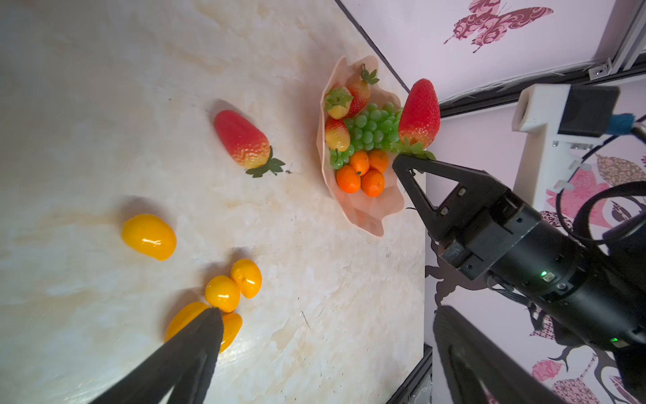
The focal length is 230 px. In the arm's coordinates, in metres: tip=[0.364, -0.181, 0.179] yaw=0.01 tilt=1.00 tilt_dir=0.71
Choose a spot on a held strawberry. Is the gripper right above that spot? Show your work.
Held strawberry: at (420, 112)
Going straight down, the gripper lands at: (184, 268)
Gap right in the image: about 0.121 m
Gap up in the image: about 0.126 m
Image right, in the arm's axes = (cos(yaw), sin(yaw)) = (cos(0.01), sin(0.01)) = (1.000, 0.010)
Image up, in the arm's axes = (-sin(yaw), cos(yaw)) = (-0.010, 1.000)
Move = gap right * image right + gap up * image up = 0.121 * (1.000, 0.010) + 0.126 * (-0.010, 1.000) = (0.120, 0.127) m
Target = tip + move = (0.364, -0.181) + (0.120, 0.127) = (0.484, -0.054) m
Distance to move = sqrt(0.120^2 + 0.127^2) = 0.175 m
Lined up (within 0.02 m)? 0.175 >= 0.02, so no
